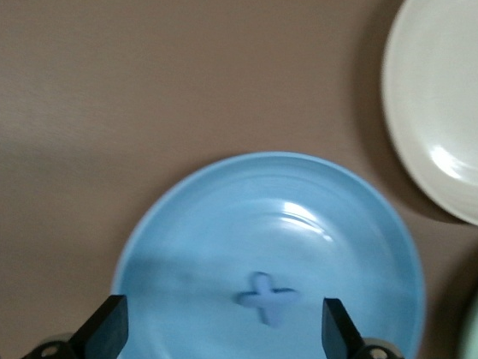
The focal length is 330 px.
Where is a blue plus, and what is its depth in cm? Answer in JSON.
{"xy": [267, 299], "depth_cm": 21.9}
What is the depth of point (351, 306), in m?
0.23
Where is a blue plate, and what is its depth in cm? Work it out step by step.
Location: (229, 267)
Opposite edges: (116, 271), (421, 271)
Apparent size = 421 − 116 = 305 px
Real size ≈ 19.3 cm
Distance from the camera = focal length × real size ÷ apparent size = 330 × 19.3 ÷ 305 = 20.9 cm
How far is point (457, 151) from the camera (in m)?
0.24
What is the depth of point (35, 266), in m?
0.21
